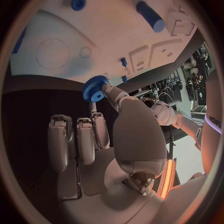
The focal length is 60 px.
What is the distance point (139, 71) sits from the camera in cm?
23.5

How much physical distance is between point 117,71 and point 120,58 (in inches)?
2.47

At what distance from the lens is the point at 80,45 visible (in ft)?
0.258

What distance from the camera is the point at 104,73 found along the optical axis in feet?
0.618

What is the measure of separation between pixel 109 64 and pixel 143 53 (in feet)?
0.323

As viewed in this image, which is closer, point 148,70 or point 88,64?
point 88,64

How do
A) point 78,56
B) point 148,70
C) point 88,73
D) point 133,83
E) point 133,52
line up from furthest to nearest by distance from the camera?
point 133,83 > point 148,70 > point 88,73 > point 133,52 > point 78,56

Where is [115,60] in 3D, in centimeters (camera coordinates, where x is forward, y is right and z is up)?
(14.7, 1.2, 11.1)

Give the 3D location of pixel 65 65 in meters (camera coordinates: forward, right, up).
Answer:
(0.102, -0.096, 0.080)

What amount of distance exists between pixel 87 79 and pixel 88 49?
101mm

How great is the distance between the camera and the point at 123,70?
0.687ft

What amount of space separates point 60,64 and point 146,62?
0.835ft

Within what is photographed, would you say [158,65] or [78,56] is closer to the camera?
[78,56]

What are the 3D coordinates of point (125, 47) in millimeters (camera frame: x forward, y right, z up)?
(113, 34, 118)

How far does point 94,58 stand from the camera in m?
0.120

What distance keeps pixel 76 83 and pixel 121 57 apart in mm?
160

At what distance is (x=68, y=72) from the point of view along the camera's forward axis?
123 millimetres

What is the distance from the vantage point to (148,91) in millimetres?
1409

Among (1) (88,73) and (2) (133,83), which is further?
(2) (133,83)

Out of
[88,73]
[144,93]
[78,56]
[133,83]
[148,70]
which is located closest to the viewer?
[78,56]

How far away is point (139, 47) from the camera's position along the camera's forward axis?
0.377 feet

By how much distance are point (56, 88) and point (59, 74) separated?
78 millimetres

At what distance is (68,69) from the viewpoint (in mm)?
113
